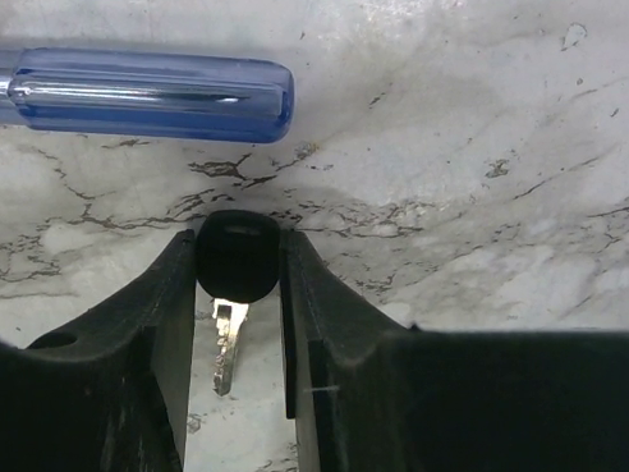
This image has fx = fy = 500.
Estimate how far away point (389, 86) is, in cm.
13.9
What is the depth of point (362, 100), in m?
0.140
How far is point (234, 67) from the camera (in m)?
0.123
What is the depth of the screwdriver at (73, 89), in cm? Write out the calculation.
Actual span ≈ 2.1 cm
Edge pixels: (72, 131), (76, 48)
Span in pixels = √((76 - 72)² + (131 - 48)²) = 83 px
Depth = focal length · actual span / span in pixels = 500 · 2.1 / 83 = 12.7 cm
